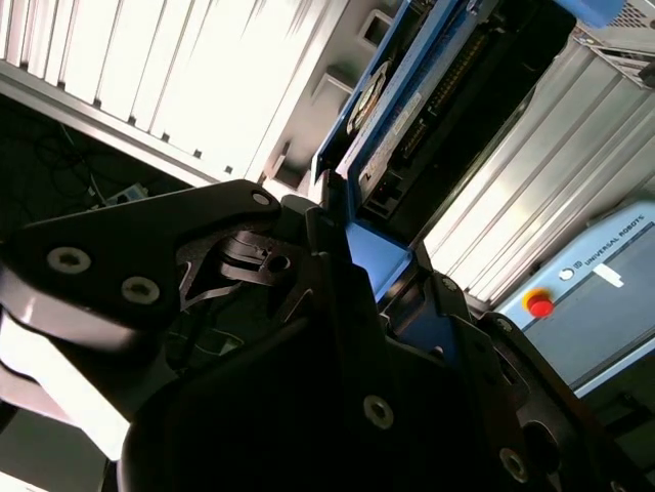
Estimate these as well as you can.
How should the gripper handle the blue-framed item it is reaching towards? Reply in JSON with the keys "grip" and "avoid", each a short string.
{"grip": "hold it gently by the solid blue frame", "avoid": "pressing on or scraping the exposed parts inside the frame"}
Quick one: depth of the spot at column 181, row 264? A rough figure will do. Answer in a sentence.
Measured from the camera, the spot at column 181, row 264 is 9 cm away.
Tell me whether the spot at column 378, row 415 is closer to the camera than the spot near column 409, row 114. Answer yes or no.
Yes.
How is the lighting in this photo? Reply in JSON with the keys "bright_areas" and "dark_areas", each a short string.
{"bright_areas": "the ribbed metal surface at the top left is washed out to near white", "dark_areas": "the gripper in the foreground is mostly in deep shadow"}
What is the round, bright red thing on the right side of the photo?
A red push button
